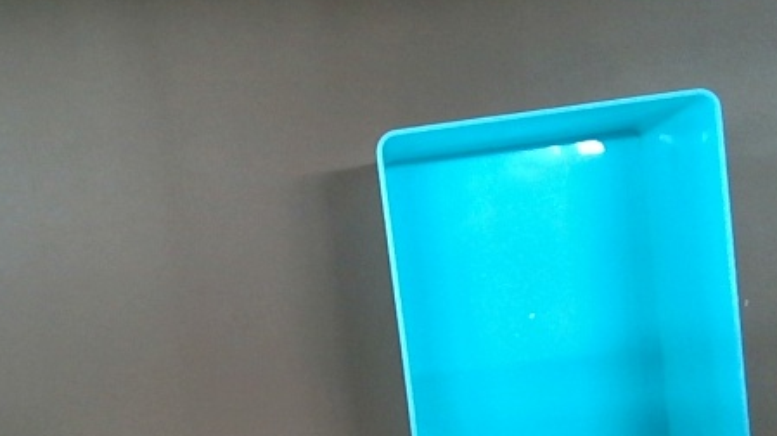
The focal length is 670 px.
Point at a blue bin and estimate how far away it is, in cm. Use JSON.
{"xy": [565, 260], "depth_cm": 57.1}
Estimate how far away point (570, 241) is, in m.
0.570
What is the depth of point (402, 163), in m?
0.565
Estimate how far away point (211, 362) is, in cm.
58.7
